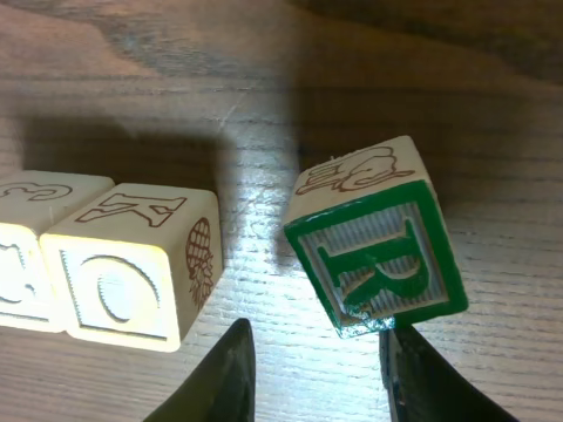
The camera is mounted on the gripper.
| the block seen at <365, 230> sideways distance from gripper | 1 centimeter right |
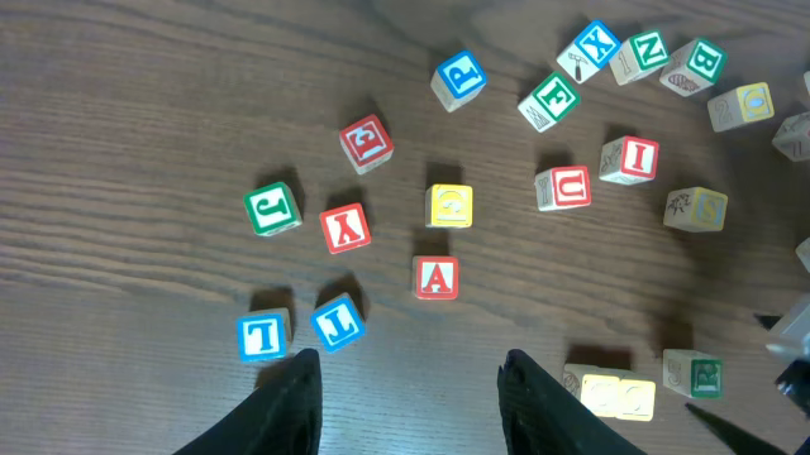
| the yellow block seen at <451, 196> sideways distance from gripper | 3 centimeters right |
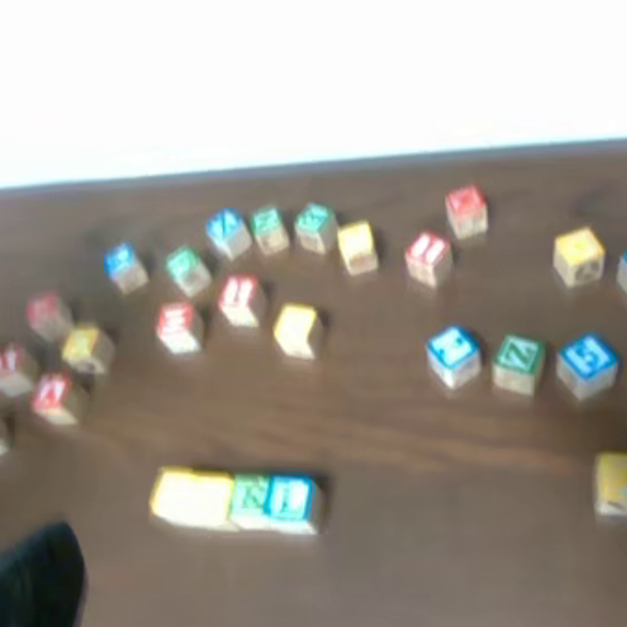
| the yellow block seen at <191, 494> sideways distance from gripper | 13 centimeters left |
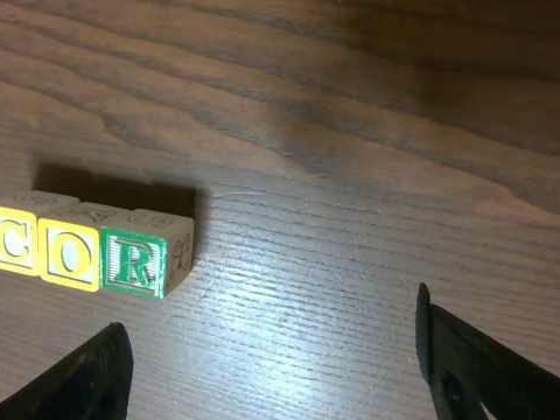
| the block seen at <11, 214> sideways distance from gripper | 11 centimeters left |
